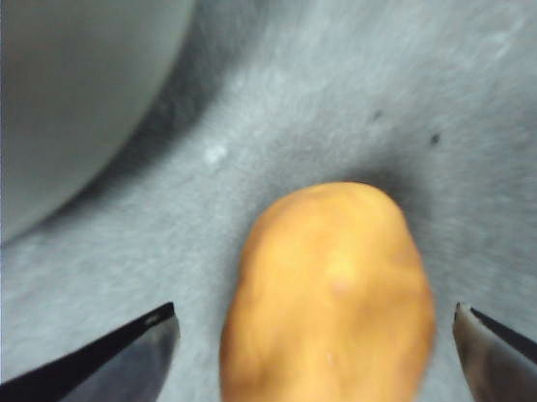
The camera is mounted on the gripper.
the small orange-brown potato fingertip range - 3.0 centimetres.
